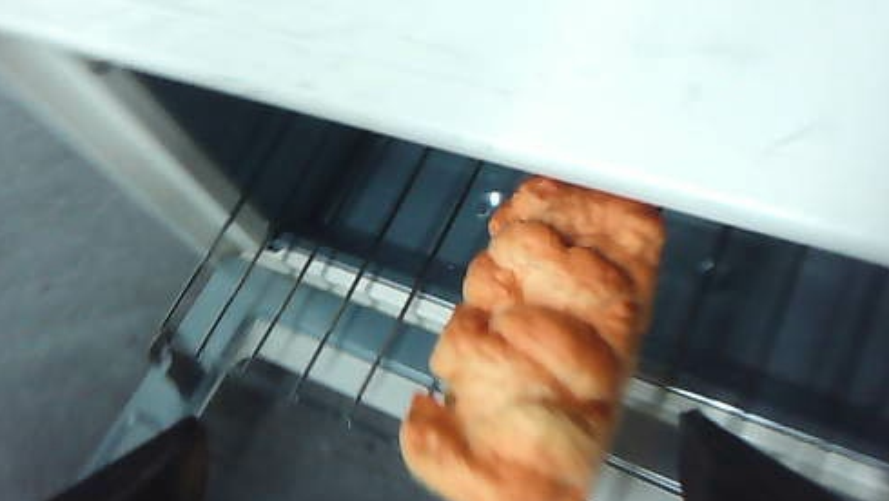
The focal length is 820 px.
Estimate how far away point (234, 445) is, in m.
0.369
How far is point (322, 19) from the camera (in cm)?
17.3
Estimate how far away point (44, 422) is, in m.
0.404
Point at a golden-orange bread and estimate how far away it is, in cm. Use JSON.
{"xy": [610, 224], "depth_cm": 22.9}
